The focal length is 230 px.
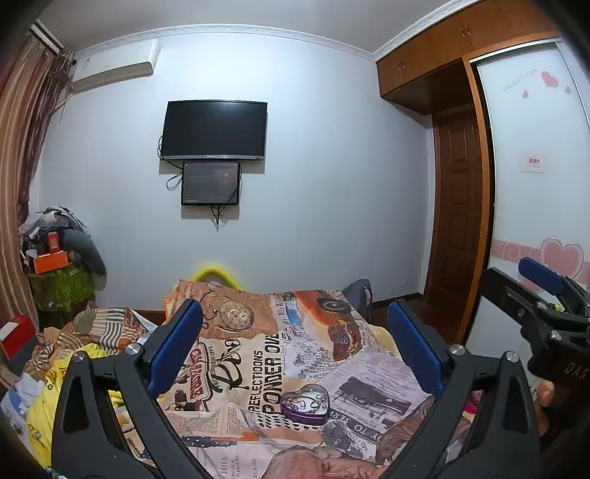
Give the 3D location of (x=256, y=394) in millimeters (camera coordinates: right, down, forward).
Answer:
(-85, 334, 395)

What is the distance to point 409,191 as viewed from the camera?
1.960 metres

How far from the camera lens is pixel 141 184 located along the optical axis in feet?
4.203

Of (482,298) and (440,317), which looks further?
(440,317)

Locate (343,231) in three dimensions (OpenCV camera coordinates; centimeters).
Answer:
(38.0, -4.3, 179.2)

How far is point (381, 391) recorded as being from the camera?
394mm

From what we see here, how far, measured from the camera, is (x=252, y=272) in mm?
1617

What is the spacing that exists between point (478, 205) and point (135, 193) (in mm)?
2683

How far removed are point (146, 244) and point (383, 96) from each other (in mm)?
2336

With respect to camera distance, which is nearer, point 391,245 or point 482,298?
point 482,298

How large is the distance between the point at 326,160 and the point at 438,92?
3.928 feet

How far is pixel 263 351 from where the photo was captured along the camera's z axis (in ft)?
1.759

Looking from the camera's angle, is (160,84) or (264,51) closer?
(160,84)

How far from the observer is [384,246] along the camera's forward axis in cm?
194.7

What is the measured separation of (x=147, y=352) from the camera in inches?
2.59

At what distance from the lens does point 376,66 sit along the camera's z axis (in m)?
1.663

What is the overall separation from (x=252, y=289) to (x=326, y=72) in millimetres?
1894

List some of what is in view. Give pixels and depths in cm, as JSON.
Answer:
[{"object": "TV", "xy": [215, 130], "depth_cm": 133.0}, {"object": "bed", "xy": [332, 372], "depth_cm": 48.2}]
